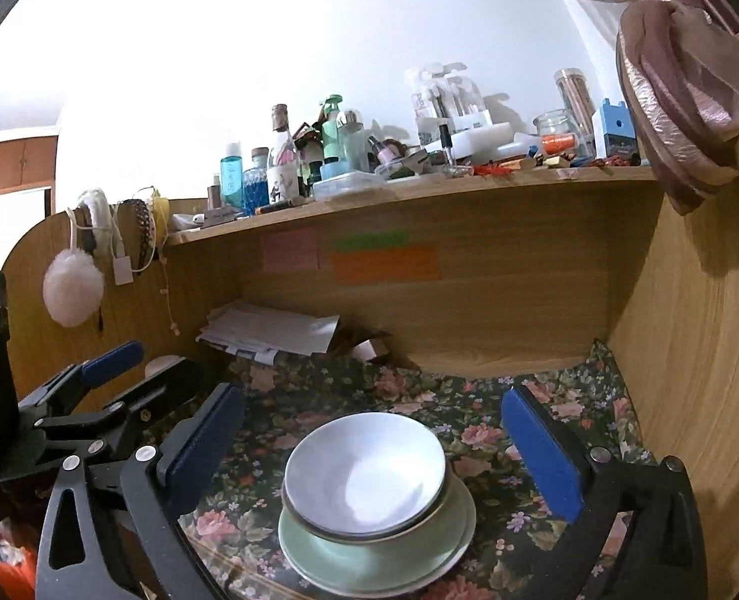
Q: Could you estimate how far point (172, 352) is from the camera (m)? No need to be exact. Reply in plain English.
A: The z-distance from the camera to point (172, 352) is 0.50 metres.
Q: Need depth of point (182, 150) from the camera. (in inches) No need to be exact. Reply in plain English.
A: The camera sees point (182, 150) at a depth of 27 inches.
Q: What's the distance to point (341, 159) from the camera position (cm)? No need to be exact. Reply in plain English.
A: The distance from the camera to point (341, 159) is 43 centimetres.
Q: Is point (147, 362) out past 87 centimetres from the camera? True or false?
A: False.
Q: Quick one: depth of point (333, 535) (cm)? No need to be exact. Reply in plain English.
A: Point (333, 535) lies at roughly 19 centimetres from the camera.
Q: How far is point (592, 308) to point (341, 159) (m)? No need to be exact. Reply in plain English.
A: The Euclidean distance from point (592, 308) to point (341, 159) measures 0.49 metres.
